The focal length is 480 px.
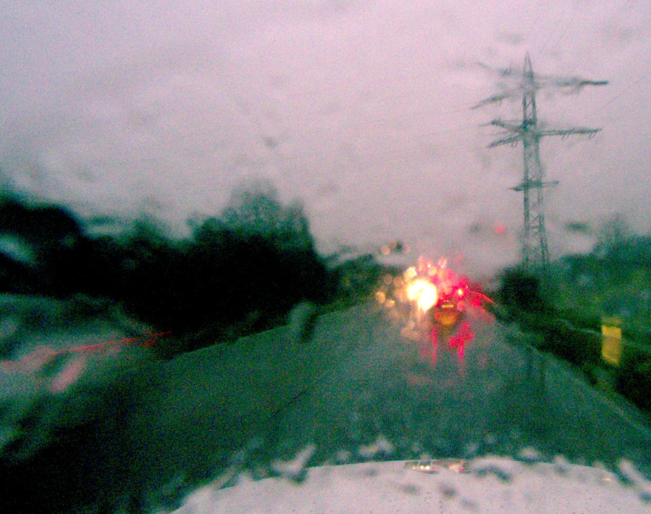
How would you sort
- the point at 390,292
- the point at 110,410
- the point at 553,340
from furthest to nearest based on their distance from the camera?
the point at 390,292
the point at 553,340
the point at 110,410

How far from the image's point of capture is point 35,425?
386cm

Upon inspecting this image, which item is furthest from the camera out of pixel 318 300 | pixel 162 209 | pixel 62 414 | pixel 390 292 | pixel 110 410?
pixel 390 292

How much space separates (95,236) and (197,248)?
19.5 ft

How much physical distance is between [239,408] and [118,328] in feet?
6.34

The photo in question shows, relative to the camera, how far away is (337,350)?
11.0m

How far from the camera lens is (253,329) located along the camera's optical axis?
661 inches

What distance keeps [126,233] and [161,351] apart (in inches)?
614

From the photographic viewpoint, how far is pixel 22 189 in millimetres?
18396

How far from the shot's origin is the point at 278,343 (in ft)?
41.6

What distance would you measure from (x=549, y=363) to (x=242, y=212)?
32.0m

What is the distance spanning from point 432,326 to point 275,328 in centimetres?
640

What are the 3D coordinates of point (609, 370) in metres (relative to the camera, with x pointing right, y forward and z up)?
(4.72, 7.04, -1.87)

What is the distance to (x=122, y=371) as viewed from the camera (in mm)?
4831

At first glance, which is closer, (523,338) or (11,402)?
(11,402)

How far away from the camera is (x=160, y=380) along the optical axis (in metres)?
5.26

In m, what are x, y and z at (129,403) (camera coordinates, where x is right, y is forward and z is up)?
(-1.69, 4.82, -1.33)

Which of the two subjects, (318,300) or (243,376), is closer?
(243,376)

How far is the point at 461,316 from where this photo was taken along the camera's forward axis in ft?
61.7

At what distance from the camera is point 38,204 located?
18.5m

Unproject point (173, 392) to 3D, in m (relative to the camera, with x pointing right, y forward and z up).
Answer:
(-1.50, 5.42, -1.40)

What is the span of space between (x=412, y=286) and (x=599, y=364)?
6650 centimetres

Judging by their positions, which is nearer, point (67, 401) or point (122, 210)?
point (67, 401)
